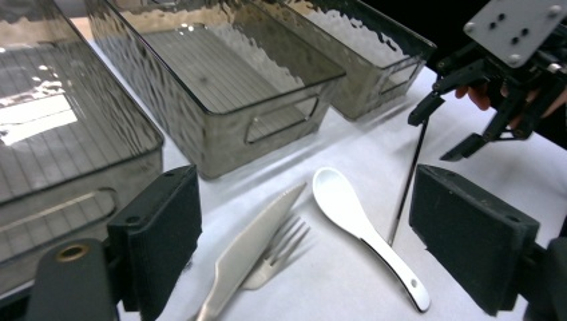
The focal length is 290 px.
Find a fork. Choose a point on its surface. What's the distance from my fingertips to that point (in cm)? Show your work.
Where the fingertips would meet: at (308, 179), depth ≈ 11.4 cm
Fork: at (272, 262), depth ≈ 21.6 cm
Forward = object depth - fingertip depth = 21.6 - 11.4 = 10.2 cm
Right of the fingertips ≈ -1.8 cm
Down from the fingertips ≈ 6.8 cm
Distance = sqrt(forward^2 + right^2 + down^2) = sqrt(10.2^2 + (-1.8)^2 + 6.8^2) = 12.4 cm
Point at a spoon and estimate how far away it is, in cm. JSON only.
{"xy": [333, 190], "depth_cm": 25.9}
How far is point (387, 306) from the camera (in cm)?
21.5
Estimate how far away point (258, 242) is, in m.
0.21
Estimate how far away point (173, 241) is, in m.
0.08
